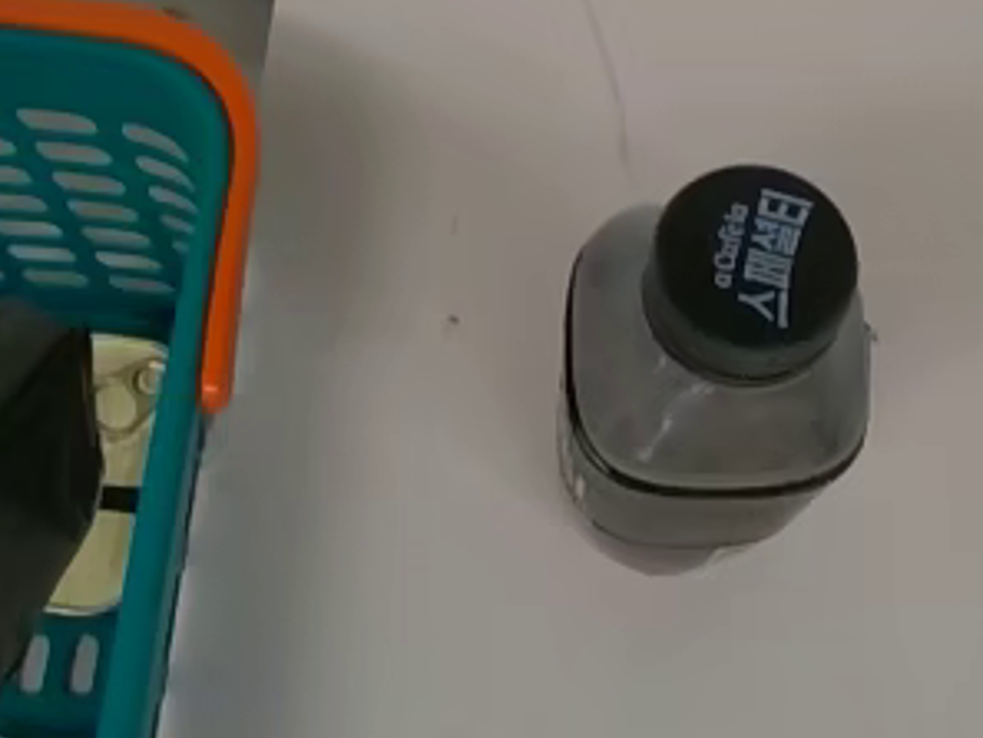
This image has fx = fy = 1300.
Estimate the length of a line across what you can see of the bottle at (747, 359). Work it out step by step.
Actual size: about 6.2 cm
Edge pixels: (564, 359), (865, 359)
Size in pixels = 865 - 564 = 301 px
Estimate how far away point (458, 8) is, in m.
0.455
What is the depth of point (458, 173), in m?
0.427
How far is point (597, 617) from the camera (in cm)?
37.1
